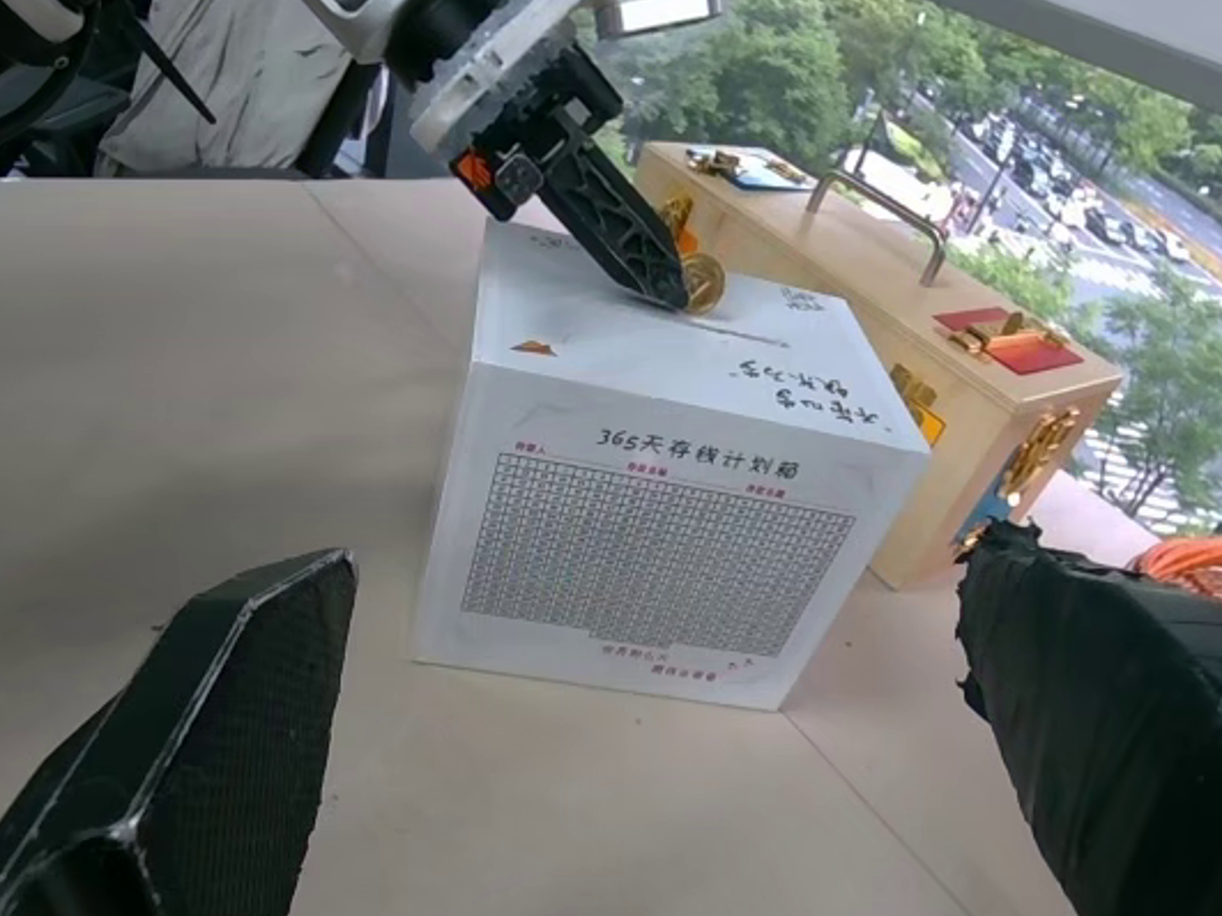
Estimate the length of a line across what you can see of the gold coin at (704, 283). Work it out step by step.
Actual size ≈ 2.4 cm
Edges: (701, 254), (708, 312)
Size in pixels = √((708 − 701)² + (312 − 254)²) = 58 px
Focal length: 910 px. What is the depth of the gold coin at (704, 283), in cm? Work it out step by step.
Distance = focal length × actual size ÷ size in pixels = 910 × 2.4 ÷ 58 = 37.7 cm
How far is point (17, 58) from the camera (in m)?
0.283
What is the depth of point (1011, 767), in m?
0.090
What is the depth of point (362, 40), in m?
0.320
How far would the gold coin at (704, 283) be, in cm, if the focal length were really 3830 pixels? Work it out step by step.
Distance = focal length × actual size ÷ size in pixels = 3830 × 2.4 ÷ 58 = 158.5 cm
